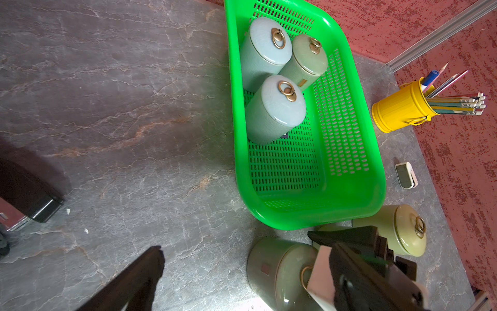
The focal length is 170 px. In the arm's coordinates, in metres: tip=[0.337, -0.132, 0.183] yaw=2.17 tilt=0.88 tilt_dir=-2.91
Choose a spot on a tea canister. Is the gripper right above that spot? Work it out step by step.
Tea canister: at (279, 268)
Spot straight below the gripper: (196, 232)
Error right in the image ≈ 0.082 m
Error up in the image ≈ -0.033 m
Image right, in the arm's axes = (cos(yaw), sin(yaw)) = (cos(2.17), sin(2.17)) = (-0.564, 0.826)
Image up, in the arm's axes = (-sin(yaw), cos(yaw)) = (-0.826, -0.564)
Move = error right × image right + error up × image up = 0.082 × (-0.564, 0.826) + (-0.033) × (-0.826, -0.564) = (-0.019, 0.086) m
Target = tip + move = (0.337, -0.132) + (-0.019, 0.086) = (0.318, -0.046) m
Length of the move = √((-0.019)² + 0.086²) = 0.088 m
Lined up (within 0.02 m)? 0.088 ≥ 0.02, so no
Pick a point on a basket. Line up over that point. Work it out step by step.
Basket: at (317, 215)
Spot straight below the gripper: (196, 232)
Error right in the image ≈ 0.131 m
Error up in the image ≈ 0.021 m
Image right, in the arm's axes = (cos(yaw), sin(yaw)) = (cos(2.17), sin(2.17)) = (-0.564, 0.826)
Image up, in the arm's axes = (-sin(yaw), cos(yaw)) = (-0.826, -0.564)
Move = error right × image right + error up × image up = 0.131 × (-0.564, 0.826) + 0.021 × (-0.826, -0.564) = (-0.091, 0.096) m
Target = tip + move = (0.337, -0.132) + (-0.091, 0.096) = (0.246, -0.036) m
Length of the move = √((-0.091)² + 0.096²) = 0.132 m
Already lined up (within 0.02 m)? 0.132 ≥ 0.02, so no
